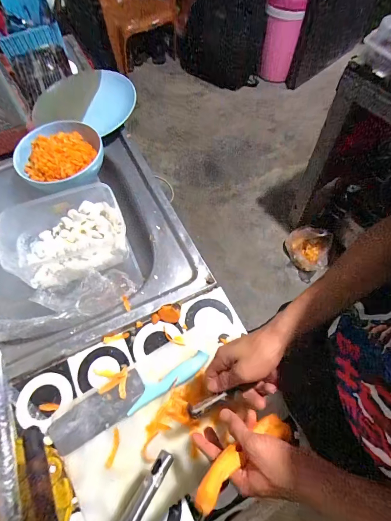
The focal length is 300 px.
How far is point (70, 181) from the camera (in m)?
0.552
